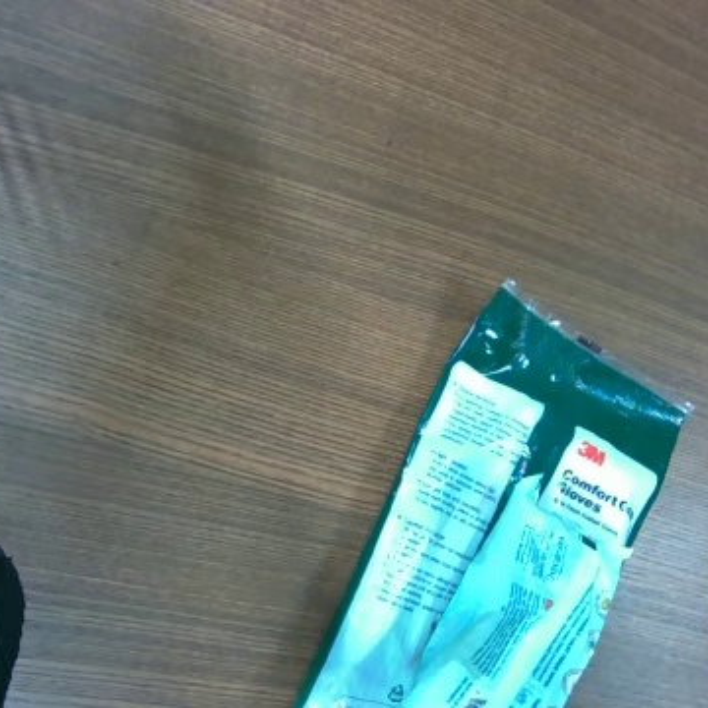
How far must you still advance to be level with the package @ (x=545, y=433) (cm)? 19.4 centimeters
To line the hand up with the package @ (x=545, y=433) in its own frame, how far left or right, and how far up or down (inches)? right by 3.2 inches and down by 3.9 inches
